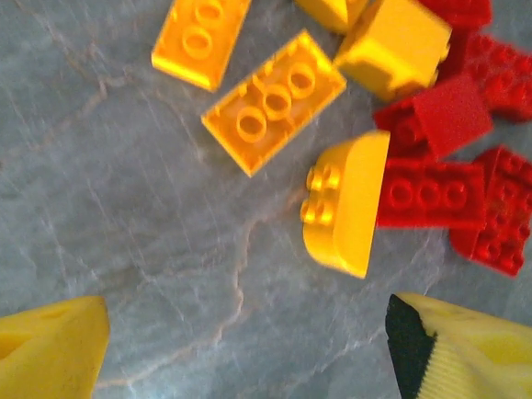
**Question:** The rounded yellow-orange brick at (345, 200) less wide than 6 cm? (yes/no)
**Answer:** yes

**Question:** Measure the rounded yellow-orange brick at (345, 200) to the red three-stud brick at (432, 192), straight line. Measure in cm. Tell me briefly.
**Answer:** Around 5.8 cm.

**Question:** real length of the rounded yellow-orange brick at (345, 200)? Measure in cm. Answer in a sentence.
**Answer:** It's 5.8 cm long.

